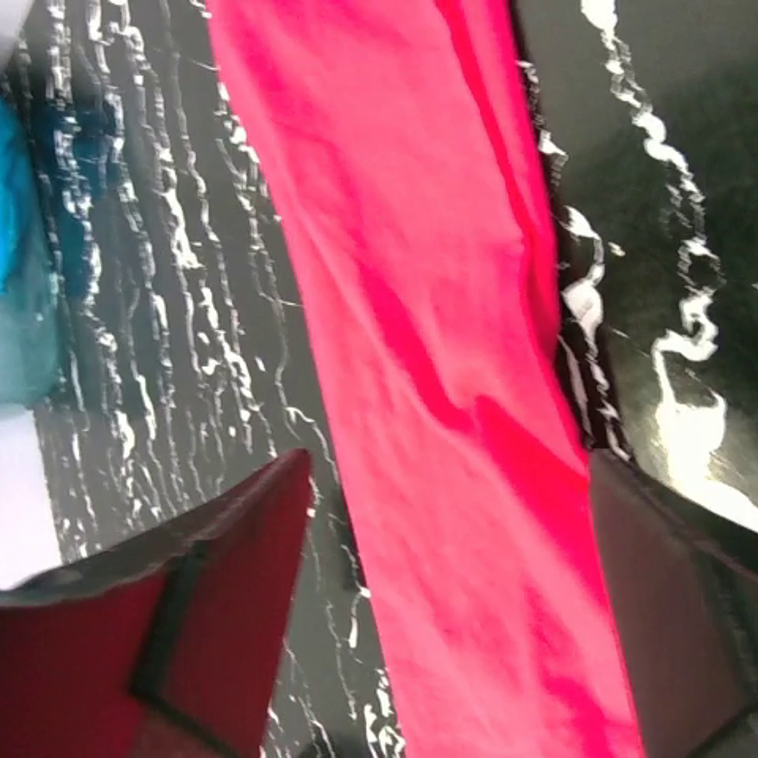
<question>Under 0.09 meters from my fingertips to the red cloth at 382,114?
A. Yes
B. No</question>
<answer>B</answer>
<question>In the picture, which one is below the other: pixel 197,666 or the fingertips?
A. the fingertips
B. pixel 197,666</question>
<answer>B</answer>
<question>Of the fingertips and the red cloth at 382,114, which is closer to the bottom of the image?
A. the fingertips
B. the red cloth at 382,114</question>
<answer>A</answer>
